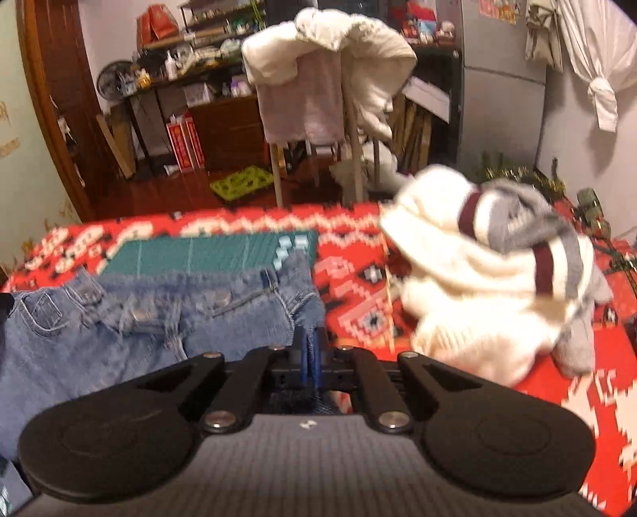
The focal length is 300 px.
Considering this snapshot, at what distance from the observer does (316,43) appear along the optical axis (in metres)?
0.62

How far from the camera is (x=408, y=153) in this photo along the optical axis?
1.51 meters

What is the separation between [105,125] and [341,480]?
292.2 cm

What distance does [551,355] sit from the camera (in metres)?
0.17

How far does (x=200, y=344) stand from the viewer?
8.38 inches

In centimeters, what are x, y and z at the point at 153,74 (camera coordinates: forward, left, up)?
(150.5, 103.6, 126.6)

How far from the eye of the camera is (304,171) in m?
1.64

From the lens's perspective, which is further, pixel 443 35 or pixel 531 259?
pixel 443 35

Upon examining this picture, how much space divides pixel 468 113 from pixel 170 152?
7.330ft

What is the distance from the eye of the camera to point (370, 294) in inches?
10.11

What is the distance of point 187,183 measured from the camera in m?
1.81

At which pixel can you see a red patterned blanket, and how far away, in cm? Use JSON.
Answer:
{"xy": [357, 279], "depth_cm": 27.4}

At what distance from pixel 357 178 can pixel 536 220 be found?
865 mm

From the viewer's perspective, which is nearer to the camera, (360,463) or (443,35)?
(360,463)

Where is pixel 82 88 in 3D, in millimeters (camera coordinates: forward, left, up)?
(1641, 1924, 1486)

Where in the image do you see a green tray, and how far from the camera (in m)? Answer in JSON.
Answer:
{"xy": [243, 182], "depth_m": 1.533}

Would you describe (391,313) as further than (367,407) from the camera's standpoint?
Yes

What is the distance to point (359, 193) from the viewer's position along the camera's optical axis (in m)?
1.02

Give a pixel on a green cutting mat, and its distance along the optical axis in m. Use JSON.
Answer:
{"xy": [215, 251], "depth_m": 0.336}

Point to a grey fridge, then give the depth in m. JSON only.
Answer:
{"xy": [501, 100], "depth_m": 1.086}

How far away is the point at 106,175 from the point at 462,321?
278.8 centimetres
